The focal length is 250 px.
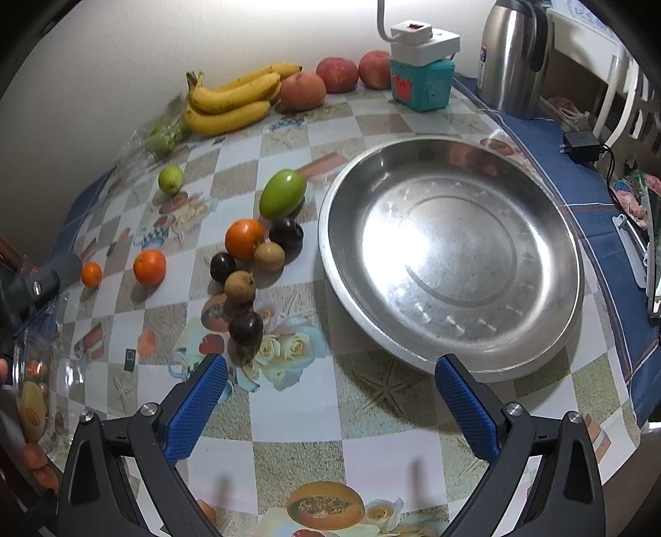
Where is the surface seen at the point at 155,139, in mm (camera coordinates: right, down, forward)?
(-318, -267, 327)

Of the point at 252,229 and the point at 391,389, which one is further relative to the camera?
the point at 252,229

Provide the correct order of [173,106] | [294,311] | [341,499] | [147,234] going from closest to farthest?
1. [341,499]
2. [294,311]
3. [147,234]
4. [173,106]

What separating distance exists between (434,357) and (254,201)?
23.0 centimetres

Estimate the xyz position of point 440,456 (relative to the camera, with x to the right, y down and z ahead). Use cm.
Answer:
(7.6, 11.8, 13.2)

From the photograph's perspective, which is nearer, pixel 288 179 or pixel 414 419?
pixel 414 419

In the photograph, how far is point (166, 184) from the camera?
27.4cm

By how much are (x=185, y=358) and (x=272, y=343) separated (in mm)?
86

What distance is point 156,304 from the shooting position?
22.4 centimetres

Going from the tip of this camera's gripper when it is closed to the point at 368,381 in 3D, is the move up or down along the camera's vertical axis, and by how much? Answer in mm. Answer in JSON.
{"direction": "down", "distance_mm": 31}

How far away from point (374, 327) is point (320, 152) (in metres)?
0.227

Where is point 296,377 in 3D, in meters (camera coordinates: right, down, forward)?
(-0.024, 0.068, 0.174)

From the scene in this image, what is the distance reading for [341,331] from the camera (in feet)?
0.605

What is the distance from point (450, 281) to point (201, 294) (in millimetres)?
220

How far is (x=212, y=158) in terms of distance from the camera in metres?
0.315

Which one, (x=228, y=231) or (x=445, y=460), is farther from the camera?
(x=228, y=231)

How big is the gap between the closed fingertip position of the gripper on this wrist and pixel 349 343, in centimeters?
5.3

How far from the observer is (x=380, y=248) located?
0.680ft

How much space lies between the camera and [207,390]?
87mm

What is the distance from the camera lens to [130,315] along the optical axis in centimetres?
22.5

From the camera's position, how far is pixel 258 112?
32.5 cm

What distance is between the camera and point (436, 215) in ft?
0.704

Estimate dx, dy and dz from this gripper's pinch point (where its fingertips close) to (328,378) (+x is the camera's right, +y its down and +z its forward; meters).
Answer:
(-0.002, 0.030, 0.042)

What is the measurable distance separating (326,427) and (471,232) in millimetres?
203

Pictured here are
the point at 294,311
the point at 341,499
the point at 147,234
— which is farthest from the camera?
the point at 147,234

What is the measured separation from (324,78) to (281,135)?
0.505ft

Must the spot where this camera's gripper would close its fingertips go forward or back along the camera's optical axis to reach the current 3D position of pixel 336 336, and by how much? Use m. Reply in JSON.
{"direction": "forward", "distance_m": 0.054}
